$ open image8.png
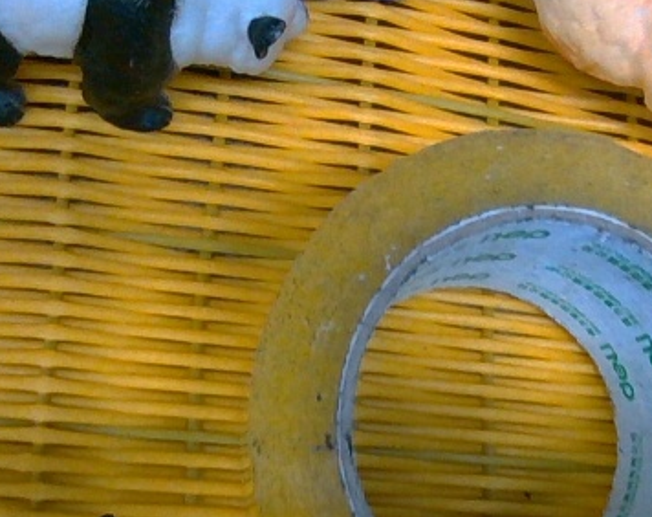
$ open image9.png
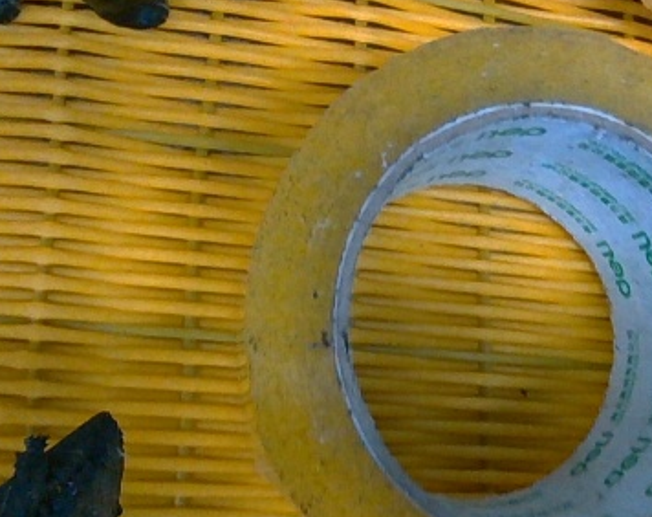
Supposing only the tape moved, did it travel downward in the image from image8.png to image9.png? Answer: No
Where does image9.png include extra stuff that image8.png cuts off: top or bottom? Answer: Bottom
